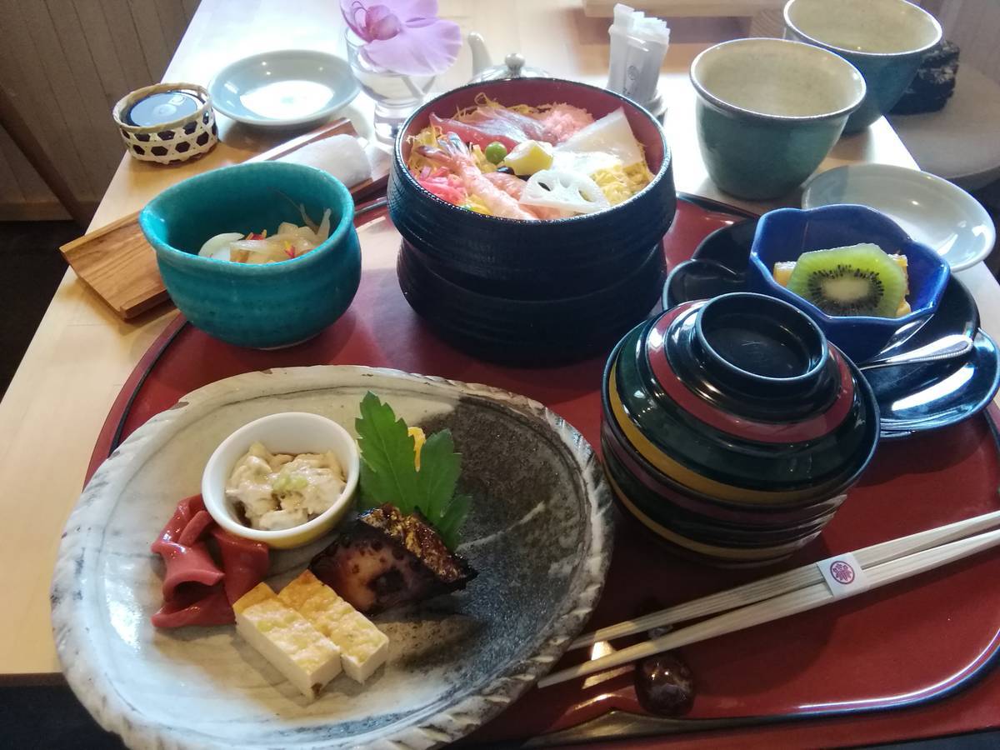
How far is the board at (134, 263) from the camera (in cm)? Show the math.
Edge pixels: (89, 286), (366, 141)
Physical size ≈ 20.2 cm
Apparent size = √((366 - 89)² + (286 - 141)²) = 313 px
Focal length ≈ 750 px
Depth = focal length · physical size / apparent size = 750 · 20.2 / 313 = 48.4 cm
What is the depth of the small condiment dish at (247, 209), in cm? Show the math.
Edge pixels: (145, 238), (359, 240)
Physical size ≈ 11.1 cm
Apparent size = √((359 - 145)² + (240 - 238)²) = 214 px
Depth = focal length · physical size / apparent size = 750 · 11.1 / 214 = 38.9 cm
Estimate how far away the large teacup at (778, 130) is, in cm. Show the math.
Edge pixels: (692, 87), (866, 87)
Physical size ≈ 11.5 cm
Apparent size = 866 - 692 = 174 px
Depth = focal length · physical size / apparent size = 750 · 11.5 / 174 = 49.6 cm
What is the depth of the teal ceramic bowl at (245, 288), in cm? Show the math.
Edge pixels: (144, 238), (358, 238)
Physical size ≈ 11.1 cm
Apparent size = 358 - 144 = 214 px
Depth = focal length · physical size / apparent size = 750 · 11.1 / 214 = 38.9 cm
